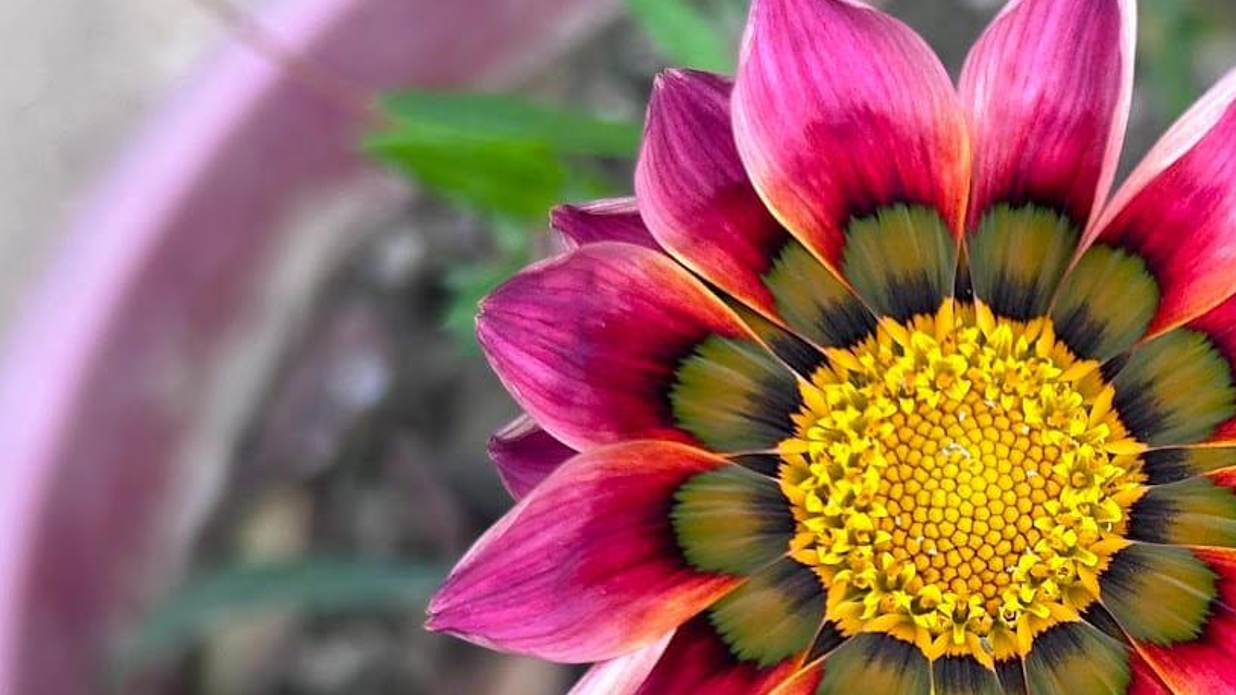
<question>What distance separates the gazania flower at <946, 469> from the camera? In centimetres, please. Leave out the unit.</question>
<answer>23.5</answer>
<question>I want to know how far the yellow disc floret is from the camera. In centimetres, please. Leave out the unit.</question>
<answer>23.5</answer>
<question>Teleop here, how wide is the yellow disc floret so I can set the jaws? In centimetres, please. Leave out the unit.</question>
<answer>2.5</answer>
